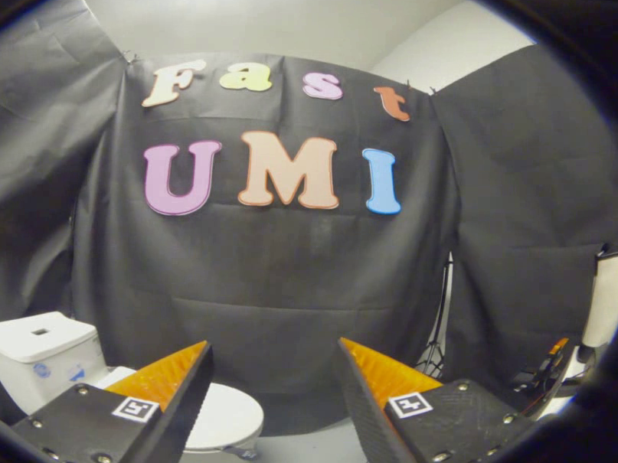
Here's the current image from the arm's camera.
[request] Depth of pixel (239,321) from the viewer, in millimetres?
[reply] 760
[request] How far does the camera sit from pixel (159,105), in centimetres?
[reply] 80.4
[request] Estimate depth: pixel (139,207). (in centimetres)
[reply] 78.6
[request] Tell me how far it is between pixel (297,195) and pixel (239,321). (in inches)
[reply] 20.9
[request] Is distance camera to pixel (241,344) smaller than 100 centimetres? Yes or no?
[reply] Yes.
